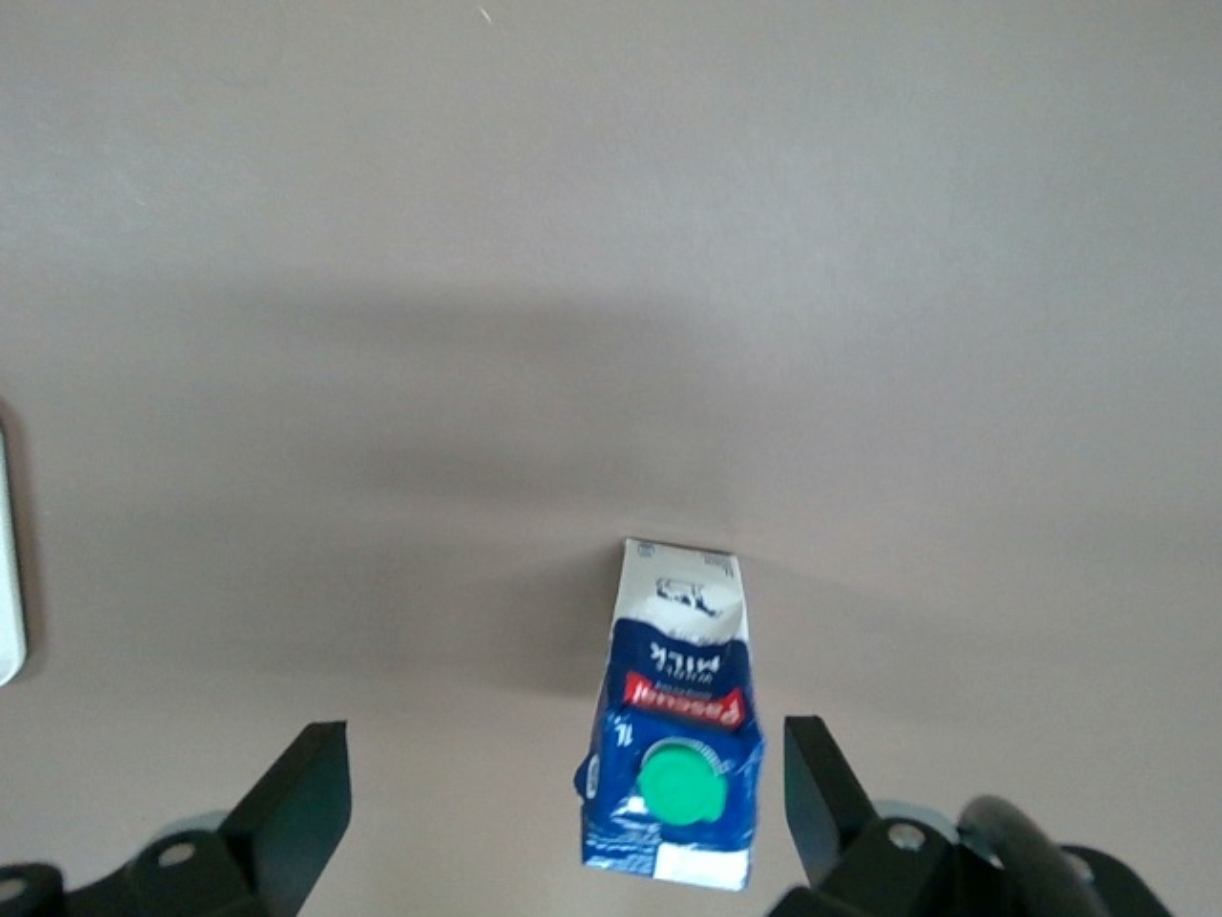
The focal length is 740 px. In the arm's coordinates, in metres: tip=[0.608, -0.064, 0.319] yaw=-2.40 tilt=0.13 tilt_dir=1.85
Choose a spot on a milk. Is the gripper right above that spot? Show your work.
Milk: pixel (678, 767)
Spot straight below the gripper: (621, 441)
Gap right in the picture ≈ 0.031 m
Gap up in the picture ≈ -0.098 m
Picture right, in the arm's axes = (cos(yaw), sin(yaw)) = (cos(-2.40), sin(-2.40)) = (-0.737, -0.675)
Picture up, in the arm's axes = (-sin(yaw), cos(yaw)) = (0.675, -0.737)
Move = gap right × picture right + gap up × picture up = 0.031 × (-0.737, -0.675) + (-0.098) × (0.675, -0.737) = (-0.089, 0.051) m
Goal = tip + move = (0.608, -0.064) + (-0.089, 0.051) = (0.519, -0.013) m
Length of the move = √((-0.089)² + 0.051²) = 0.103 m
Lined up (within 0.02 m)? 0.103 ≥ 0.02, so no
